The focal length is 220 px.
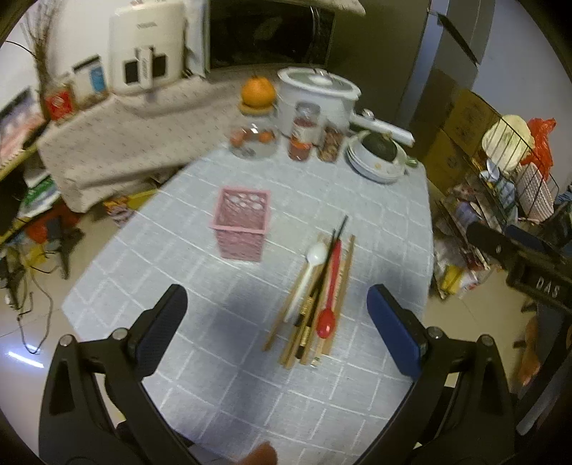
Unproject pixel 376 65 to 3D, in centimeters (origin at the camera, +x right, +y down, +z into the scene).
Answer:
(39.5, -63.0, 62.8)

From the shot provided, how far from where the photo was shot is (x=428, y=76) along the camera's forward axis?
483 mm

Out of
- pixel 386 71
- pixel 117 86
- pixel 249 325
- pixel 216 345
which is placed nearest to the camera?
pixel 216 345

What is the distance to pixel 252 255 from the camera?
1.148ft

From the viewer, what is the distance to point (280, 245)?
39.1cm

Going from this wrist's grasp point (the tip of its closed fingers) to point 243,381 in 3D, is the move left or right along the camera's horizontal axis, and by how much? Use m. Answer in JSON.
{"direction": "left", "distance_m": 0.046}

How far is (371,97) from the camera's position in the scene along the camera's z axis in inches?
28.86

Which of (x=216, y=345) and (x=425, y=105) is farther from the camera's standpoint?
(x=425, y=105)

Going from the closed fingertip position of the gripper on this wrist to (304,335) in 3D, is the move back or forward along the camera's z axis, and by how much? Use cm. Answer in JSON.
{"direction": "forward", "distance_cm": 16.5}

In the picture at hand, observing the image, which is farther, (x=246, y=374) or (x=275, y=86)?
(x=275, y=86)

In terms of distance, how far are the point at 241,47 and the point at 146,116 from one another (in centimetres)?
34.5

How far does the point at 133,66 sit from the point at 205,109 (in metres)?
0.287

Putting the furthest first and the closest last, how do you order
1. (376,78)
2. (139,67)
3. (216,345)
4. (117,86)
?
1. (376,78)
2. (117,86)
3. (139,67)
4. (216,345)

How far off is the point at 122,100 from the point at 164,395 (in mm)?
697

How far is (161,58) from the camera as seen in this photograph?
1.357ft

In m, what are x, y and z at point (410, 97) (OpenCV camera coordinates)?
(0.490, -0.467, 0.590)

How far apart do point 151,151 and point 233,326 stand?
1.923 ft

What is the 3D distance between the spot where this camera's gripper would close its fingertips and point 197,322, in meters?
0.229

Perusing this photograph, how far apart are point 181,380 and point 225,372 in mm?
68

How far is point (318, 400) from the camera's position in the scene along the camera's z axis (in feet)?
0.780

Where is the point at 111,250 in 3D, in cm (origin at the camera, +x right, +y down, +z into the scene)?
(-31.9, 4.8, 33.6)

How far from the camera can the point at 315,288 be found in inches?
13.46

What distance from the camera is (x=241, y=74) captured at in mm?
579

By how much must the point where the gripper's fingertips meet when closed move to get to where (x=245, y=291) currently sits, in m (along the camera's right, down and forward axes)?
(-0.048, 0.069, 0.203)

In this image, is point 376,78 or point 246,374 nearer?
point 246,374

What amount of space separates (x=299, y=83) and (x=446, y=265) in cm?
71.5

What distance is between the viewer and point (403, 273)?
38.0 cm
